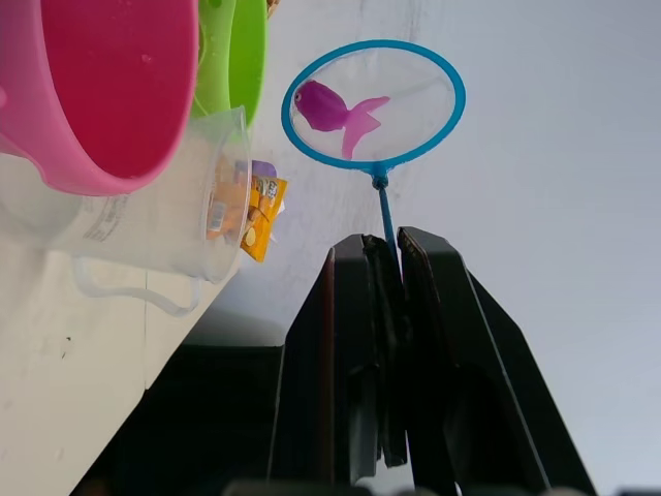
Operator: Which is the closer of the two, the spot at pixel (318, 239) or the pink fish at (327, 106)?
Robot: the pink fish at (327, 106)
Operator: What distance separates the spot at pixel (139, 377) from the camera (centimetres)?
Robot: about 44.7 cm
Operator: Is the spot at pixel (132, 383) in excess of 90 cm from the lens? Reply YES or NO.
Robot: NO
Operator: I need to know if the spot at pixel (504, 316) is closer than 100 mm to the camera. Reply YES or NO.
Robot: YES
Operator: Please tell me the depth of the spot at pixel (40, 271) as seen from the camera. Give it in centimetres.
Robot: about 25.4 cm
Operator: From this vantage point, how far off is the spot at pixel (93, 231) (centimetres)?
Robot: about 22.2 cm
